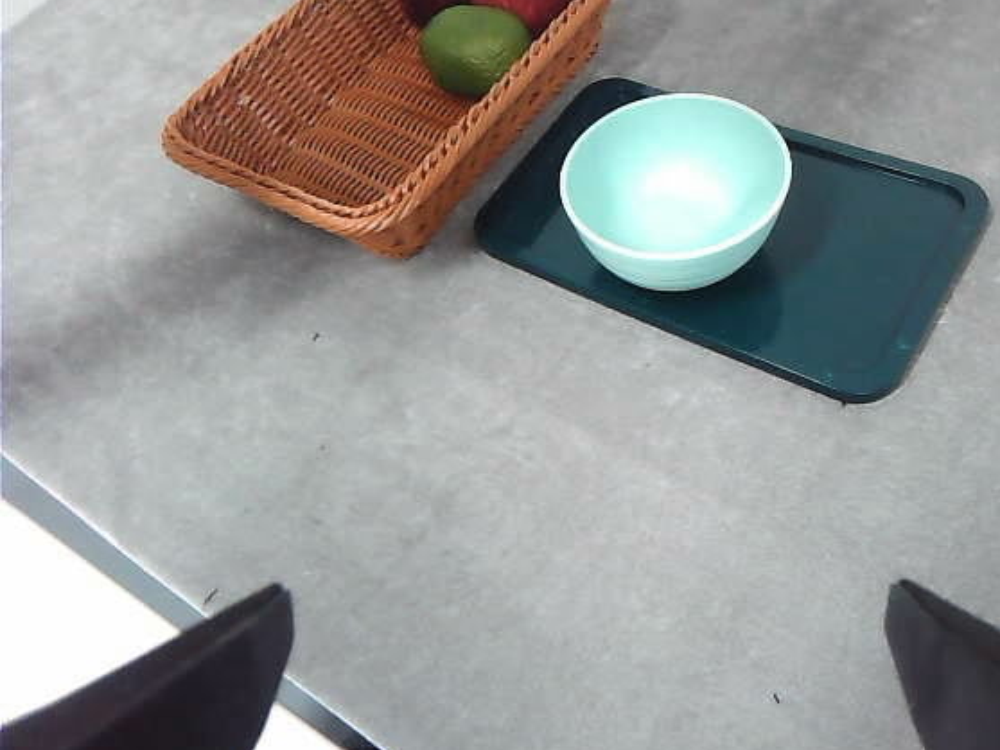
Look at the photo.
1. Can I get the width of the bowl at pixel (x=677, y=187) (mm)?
Approx. 122 mm
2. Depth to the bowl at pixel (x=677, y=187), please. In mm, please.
Approx. 474 mm
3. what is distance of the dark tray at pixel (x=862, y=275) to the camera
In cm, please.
Approx. 44.2 cm
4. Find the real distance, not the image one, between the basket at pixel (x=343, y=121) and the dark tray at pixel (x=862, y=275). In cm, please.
Approx. 35.9 cm
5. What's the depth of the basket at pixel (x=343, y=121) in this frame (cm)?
Approx. 55.6 cm
